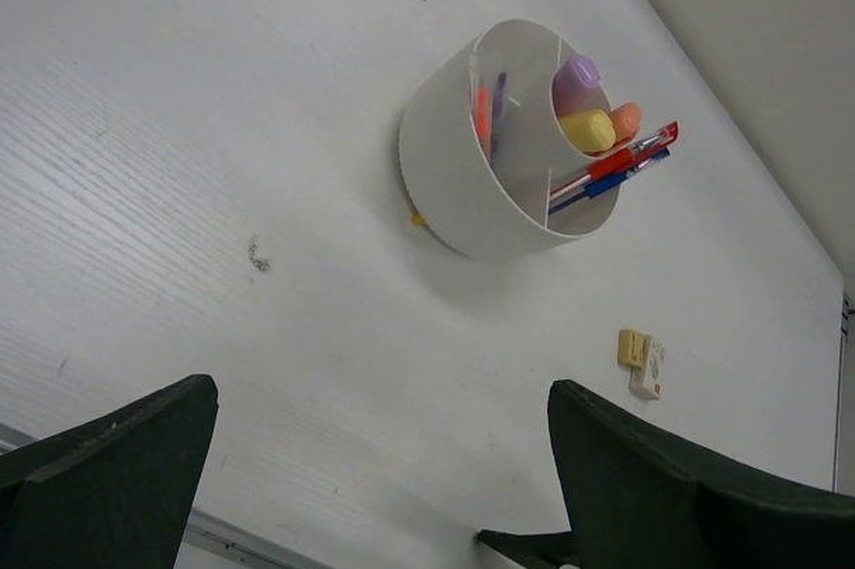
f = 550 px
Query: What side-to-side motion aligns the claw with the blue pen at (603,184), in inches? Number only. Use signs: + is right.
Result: +5.8
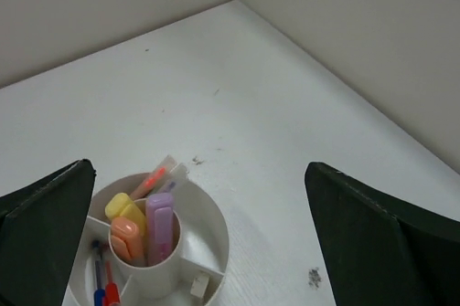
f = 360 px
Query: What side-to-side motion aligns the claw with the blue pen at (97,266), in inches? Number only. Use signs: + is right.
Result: -3.6
